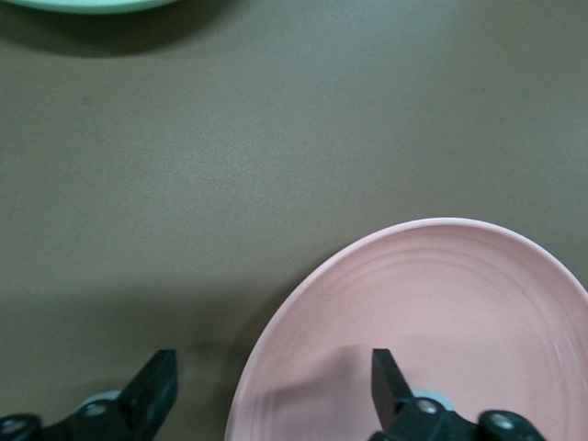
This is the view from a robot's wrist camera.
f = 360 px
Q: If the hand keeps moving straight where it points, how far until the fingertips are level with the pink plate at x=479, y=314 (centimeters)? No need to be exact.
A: 2 centimeters forward.
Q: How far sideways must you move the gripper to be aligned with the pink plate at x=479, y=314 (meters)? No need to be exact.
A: Estimate: 0.10 meters to the right.
